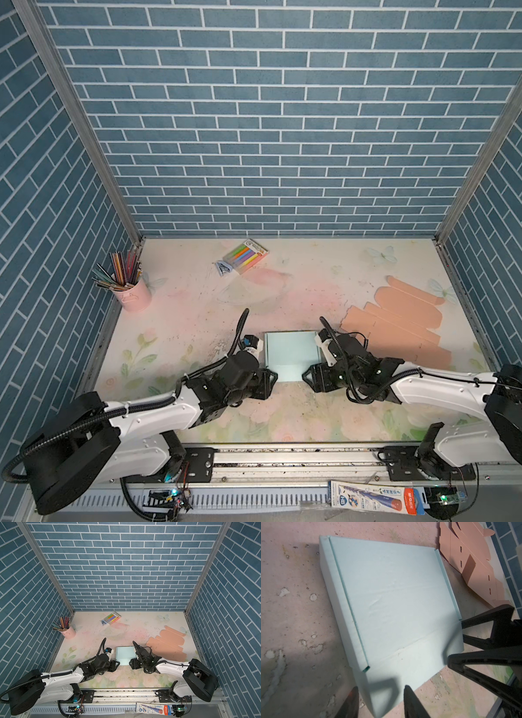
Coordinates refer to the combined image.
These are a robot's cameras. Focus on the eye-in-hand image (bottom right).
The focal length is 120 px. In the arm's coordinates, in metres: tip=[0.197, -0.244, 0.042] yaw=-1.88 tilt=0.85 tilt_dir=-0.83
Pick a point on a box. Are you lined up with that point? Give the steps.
Box: pixel (398, 596)
Spot straight below the gripper: (379, 691)
Gap right in the picture ≈ 0.018 m
Gap up in the picture ≈ 0.079 m
Picture right, in the arm's axes = (cos(yaw), sin(yaw)) = (cos(-1.88), sin(-1.88)) = (-0.304, -0.953)
Picture up, in the arm's axes = (-sin(yaw), cos(yaw)) = (0.953, -0.304)
Move = gap right * picture right + gap up * picture up = 0.018 * (-0.304, -0.953) + 0.079 * (0.953, -0.304) = (0.070, -0.041) m
New position = tip + move = (0.197, -0.244) + (0.070, -0.041) = (0.267, -0.285) m
Length of the move = sqrt(0.070^2 + (-0.041)^2) = 0.081 m
Lined up (within 0.02 m)? 0.081 >= 0.02, so no
